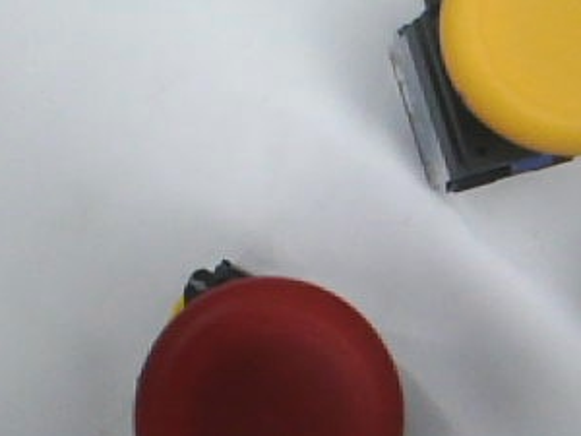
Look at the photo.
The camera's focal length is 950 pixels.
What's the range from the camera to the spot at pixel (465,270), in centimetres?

21.4 cm

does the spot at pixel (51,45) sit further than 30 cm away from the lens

No

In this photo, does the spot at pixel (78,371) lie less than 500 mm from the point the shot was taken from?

Yes

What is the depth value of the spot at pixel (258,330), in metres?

0.138 m

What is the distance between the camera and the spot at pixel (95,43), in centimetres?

21.4 cm

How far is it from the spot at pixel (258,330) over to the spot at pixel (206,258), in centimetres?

7.6 cm

